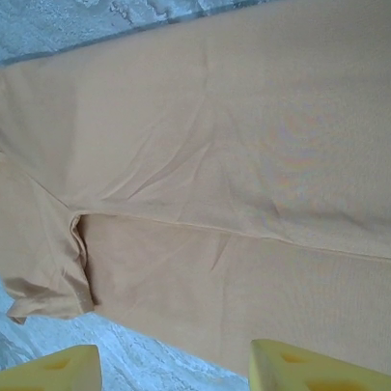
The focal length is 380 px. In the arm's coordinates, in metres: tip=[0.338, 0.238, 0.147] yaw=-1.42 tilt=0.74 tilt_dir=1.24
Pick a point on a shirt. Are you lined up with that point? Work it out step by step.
Shirt: pixel (246, 177)
Going straight down, the gripper lands at: (330, 259)
Offset right in the picture ≈ -0.046 m
Offset up in the picture ≈ 0.041 m
Picture right, in the arm's axes = (cos(yaw), sin(yaw)) = (cos(-1.42), sin(-1.42)) = (0.150, -0.989)
Picture up, in the arm's axes = (-sin(yaw), cos(yaw)) = (0.989, 0.150)
Move = offset right · picture right + offset up · picture up = -0.046 · (0.150, -0.989) + 0.041 · (0.989, 0.150) = (0.034, 0.052) m
New position = tip + move = (0.338, 0.238) + (0.034, 0.052) = (0.372, 0.290) m
Distance to move = √(0.034² + 0.052²) = 0.062 m
Lined up (within 0.02 m)? 0.062 ≥ 0.02, so no
